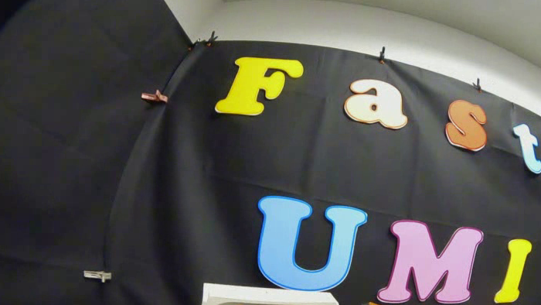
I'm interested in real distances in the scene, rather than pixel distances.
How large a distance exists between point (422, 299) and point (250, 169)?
2.327 feet

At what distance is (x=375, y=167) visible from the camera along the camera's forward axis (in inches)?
28.38

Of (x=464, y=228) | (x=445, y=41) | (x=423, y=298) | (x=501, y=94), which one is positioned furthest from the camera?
(x=445, y=41)

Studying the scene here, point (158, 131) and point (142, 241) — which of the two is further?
point (158, 131)

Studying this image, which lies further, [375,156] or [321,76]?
[321,76]

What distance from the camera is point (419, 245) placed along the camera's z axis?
0.59 meters

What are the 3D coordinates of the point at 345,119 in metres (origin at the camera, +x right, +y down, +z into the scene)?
(0.245, -0.131, 0.799)

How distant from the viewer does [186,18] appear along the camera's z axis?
1.07 m

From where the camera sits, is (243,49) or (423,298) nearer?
(423,298)

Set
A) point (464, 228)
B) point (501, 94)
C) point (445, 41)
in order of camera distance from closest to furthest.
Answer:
1. point (464, 228)
2. point (501, 94)
3. point (445, 41)

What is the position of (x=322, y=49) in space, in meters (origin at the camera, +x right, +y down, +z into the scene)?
(0.202, -0.502, 0.956)

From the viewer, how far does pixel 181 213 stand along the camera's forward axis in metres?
0.72

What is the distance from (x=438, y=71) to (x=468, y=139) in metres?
0.41

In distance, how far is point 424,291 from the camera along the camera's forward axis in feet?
1.69

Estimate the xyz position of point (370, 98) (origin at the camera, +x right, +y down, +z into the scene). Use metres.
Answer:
(0.352, -0.233, 0.829)

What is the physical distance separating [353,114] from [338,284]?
0.62m

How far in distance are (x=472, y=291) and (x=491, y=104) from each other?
2.992 feet

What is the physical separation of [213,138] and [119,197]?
399 mm

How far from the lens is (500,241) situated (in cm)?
51.0

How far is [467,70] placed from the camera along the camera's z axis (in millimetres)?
896

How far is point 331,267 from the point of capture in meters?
0.60

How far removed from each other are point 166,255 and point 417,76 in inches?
46.96

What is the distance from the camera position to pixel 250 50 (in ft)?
3.27
